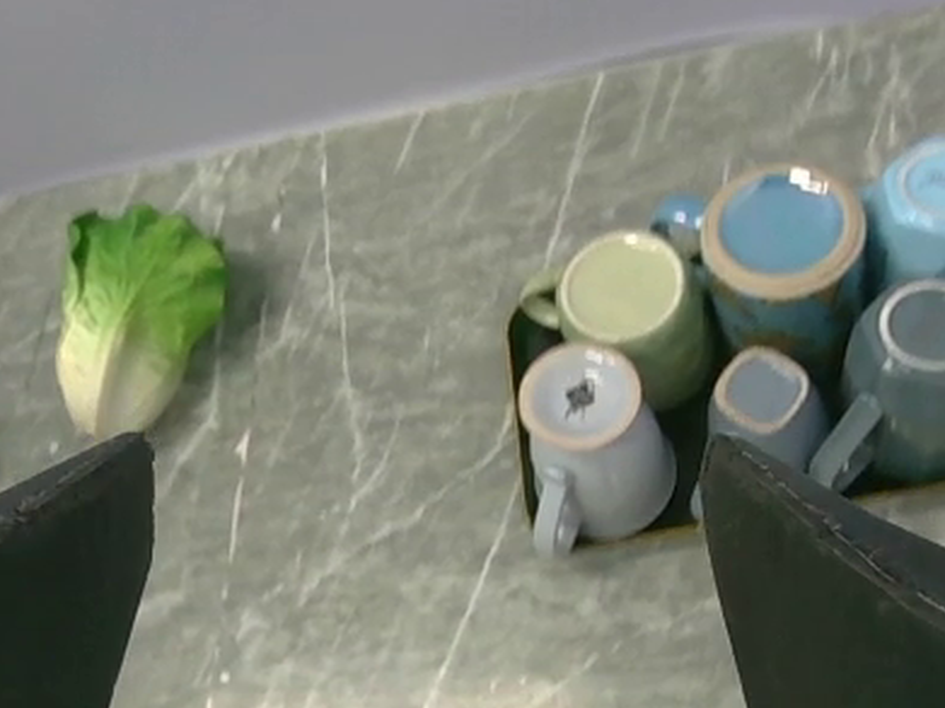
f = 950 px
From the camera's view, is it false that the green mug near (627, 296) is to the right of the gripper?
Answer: no
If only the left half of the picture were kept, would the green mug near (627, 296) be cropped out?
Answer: yes
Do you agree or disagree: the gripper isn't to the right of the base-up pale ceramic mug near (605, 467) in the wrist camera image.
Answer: agree
